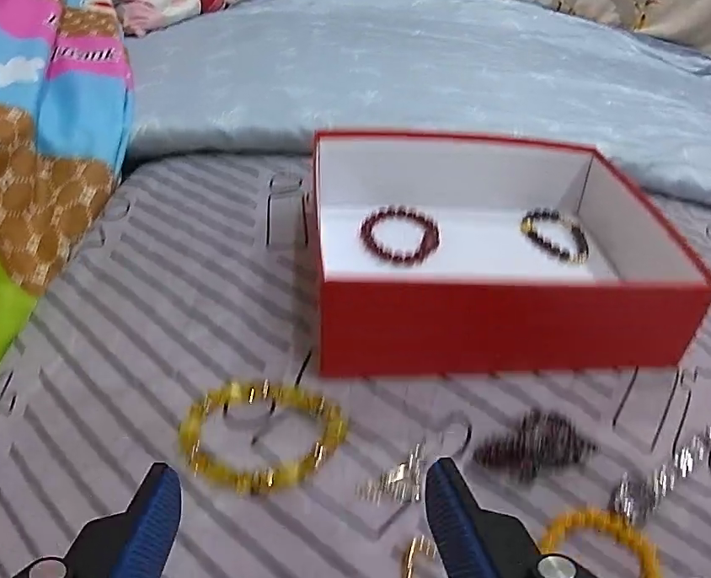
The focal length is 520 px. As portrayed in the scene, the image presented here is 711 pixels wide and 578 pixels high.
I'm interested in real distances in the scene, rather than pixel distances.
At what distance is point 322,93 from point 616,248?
32.2 cm

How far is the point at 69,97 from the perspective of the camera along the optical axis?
0.442m

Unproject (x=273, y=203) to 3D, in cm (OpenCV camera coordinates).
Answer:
(-6.3, -6.8, 40.0)

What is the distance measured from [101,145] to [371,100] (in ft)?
0.867

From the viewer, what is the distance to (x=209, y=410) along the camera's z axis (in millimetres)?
242

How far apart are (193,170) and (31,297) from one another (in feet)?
0.590

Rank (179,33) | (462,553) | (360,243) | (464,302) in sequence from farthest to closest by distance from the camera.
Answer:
1. (179,33)
2. (360,243)
3. (464,302)
4. (462,553)

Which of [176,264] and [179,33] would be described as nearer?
[176,264]

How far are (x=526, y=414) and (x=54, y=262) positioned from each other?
367 mm

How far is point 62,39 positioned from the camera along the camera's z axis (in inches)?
21.01

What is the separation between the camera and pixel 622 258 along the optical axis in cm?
34.9

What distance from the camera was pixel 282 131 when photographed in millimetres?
449

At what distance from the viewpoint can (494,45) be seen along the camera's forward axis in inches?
30.92

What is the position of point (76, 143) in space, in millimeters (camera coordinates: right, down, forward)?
(-251, -139, 413)

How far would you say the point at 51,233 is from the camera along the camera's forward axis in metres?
0.381

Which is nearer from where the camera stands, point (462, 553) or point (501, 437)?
point (462, 553)

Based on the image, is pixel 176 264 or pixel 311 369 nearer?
pixel 311 369

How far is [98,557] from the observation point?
0.072 metres

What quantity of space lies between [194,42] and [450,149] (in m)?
0.532

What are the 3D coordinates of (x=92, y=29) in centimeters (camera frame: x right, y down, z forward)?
(-33.9, -35.9, 56.7)

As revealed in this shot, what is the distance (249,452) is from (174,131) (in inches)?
13.16

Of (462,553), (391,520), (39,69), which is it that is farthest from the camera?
(39,69)

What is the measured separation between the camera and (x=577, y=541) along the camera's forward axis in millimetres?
198
